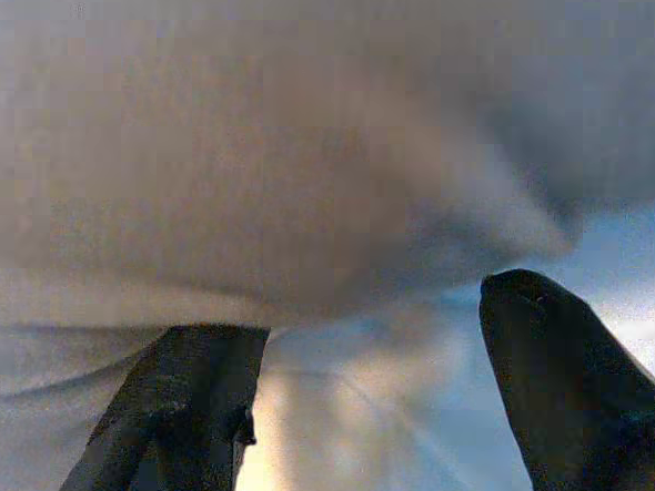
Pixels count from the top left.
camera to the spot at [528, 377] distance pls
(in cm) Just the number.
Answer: 7.8
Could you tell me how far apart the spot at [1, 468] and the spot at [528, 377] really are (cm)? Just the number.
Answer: 9.8
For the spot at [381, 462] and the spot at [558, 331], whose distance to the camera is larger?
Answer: spot at [381, 462]
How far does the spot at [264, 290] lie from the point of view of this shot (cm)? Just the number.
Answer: 7.1
